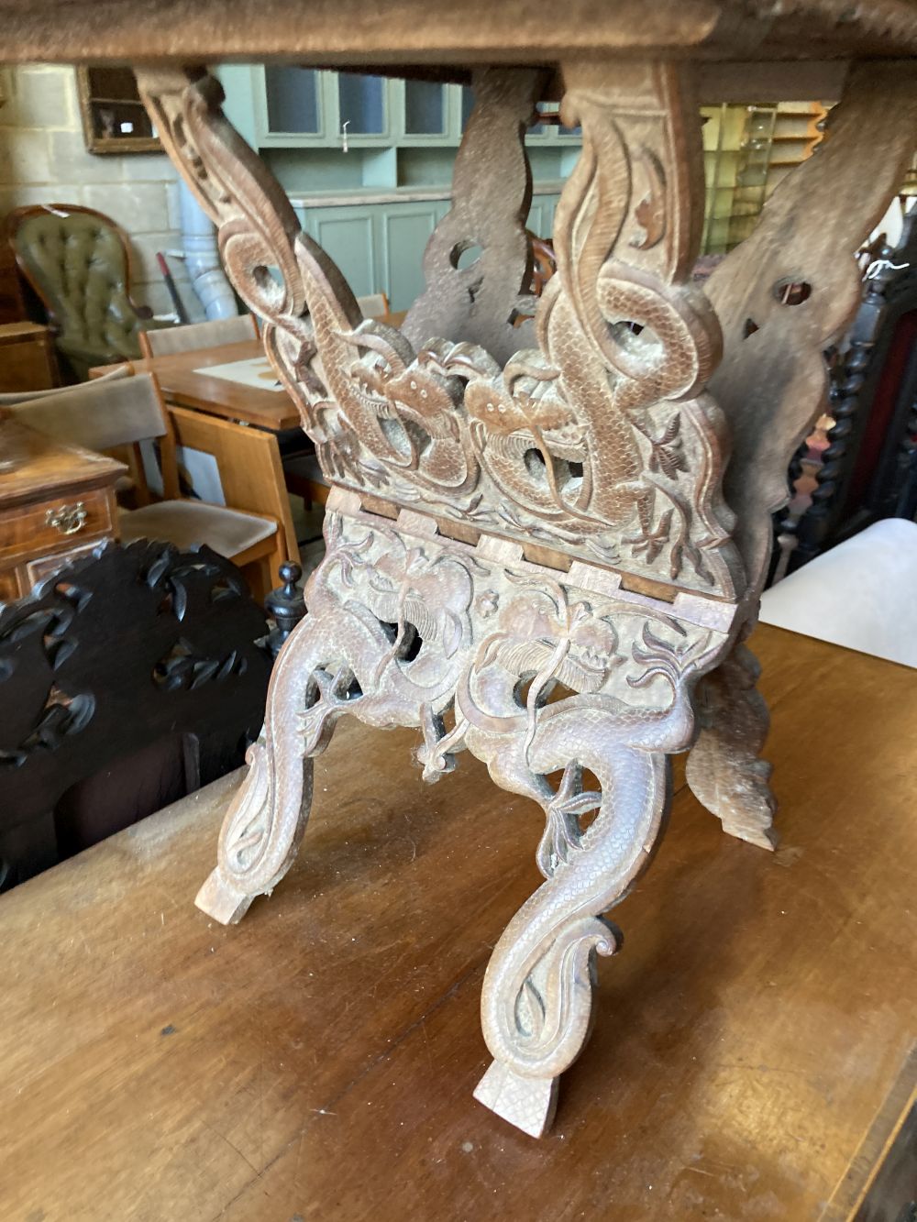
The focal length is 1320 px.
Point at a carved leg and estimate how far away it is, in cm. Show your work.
Pixel: (567, 850)
Edge pixels: (519, 1125), (622, 619)
Size in pixels = sqrt((622 - 519)^2 + (1125 - 619)^2) = 516 px
True size: about 26.8 cm
Depth = focal length * true size / size in pixels = 1320 * 26.8 / 516 = 68.6 cm
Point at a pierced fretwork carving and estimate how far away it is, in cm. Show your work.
Pixel: (502, 708)
Edge pixels: (403, 512), (550, 1114)
Size in pixels = sqrt((550 - 403)^2 + (1114 - 512)^2) = 620 px
True size: about 33.3 cm
Depth = focal length * true size / size in pixels = 1320 * 33.3 / 620 = 70.9 cm
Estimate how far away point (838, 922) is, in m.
0.816
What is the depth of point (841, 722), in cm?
100.8
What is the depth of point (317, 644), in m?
0.792
